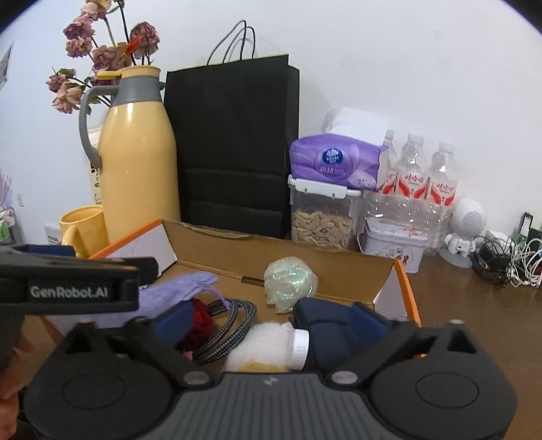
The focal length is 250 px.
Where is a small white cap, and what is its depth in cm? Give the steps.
Pixel: (298, 344)
Endpoints: (287, 348), (308, 351)
Span in the image = √((308 - 287)² + (351 - 348)²) = 21 px
True span ≈ 1.4 cm
Distance = focal length × true span / span in the image = 250 × 1.4 / 21 = 16.7 cm
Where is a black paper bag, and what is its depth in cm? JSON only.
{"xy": [234, 115], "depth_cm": 38.3}
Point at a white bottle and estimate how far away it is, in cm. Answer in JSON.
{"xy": [413, 179], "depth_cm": 39.8}
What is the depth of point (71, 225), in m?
0.318
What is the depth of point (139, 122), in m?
0.302
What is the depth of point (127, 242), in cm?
28.6
